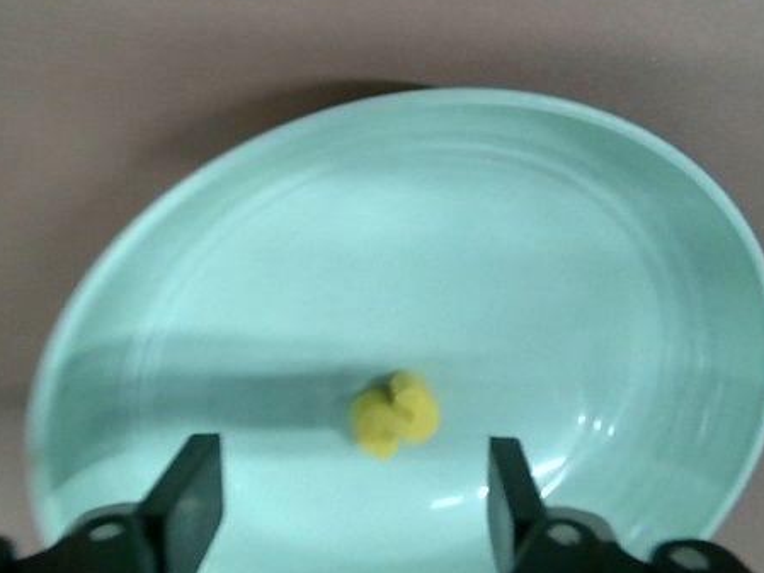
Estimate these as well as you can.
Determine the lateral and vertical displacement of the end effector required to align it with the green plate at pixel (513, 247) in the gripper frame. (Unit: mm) It's 41 millimeters to the right and 53 millimeters up.
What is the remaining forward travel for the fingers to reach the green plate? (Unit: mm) The green plate: 18 millimeters.
